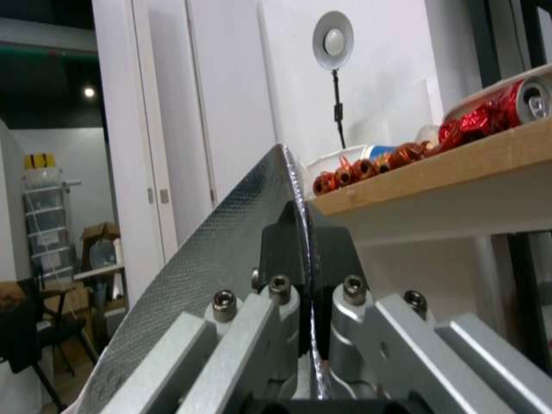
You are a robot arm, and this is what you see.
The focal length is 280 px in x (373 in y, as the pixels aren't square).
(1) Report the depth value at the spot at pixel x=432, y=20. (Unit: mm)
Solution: 875 mm
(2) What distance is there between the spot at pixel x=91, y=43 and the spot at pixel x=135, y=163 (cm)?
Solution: 369.4 cm
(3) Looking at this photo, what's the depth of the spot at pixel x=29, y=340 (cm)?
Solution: 193.6 cm
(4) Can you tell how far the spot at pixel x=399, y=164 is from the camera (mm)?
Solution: 397 mm
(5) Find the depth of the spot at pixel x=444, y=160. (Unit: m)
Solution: 0.231 m
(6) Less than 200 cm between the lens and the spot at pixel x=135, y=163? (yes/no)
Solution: yes
